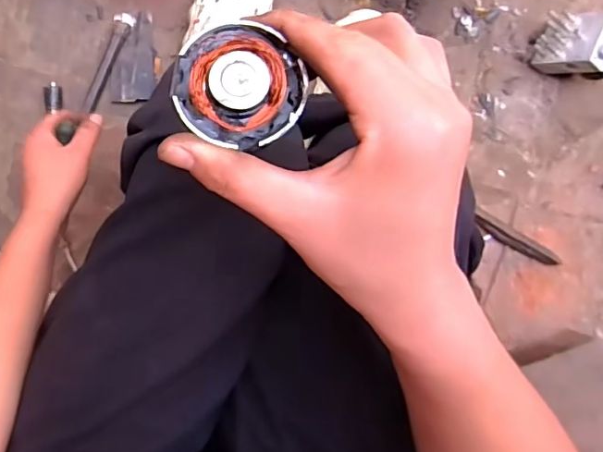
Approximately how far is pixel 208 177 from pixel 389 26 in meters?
0.100

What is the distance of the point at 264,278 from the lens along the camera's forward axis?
0.373 metres

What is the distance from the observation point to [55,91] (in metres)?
0.702

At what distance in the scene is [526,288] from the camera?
2.979 ft

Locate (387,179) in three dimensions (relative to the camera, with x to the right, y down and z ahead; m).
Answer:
(0.028, -0.018, 0.202)

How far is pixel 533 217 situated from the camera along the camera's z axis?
901 millimetres

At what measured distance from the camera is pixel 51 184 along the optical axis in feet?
1.479

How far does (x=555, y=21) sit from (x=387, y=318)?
0.768 meters

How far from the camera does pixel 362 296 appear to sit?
232mm

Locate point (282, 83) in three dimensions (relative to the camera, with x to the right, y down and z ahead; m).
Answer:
(-0.009, -0.057, 0.210)

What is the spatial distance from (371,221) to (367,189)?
0.040 feet

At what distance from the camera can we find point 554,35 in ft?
2.760

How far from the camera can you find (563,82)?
88.2cm

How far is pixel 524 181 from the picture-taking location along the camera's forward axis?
0.898m

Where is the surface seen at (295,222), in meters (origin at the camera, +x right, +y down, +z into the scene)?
(-0.004, -0.003, 0.216)
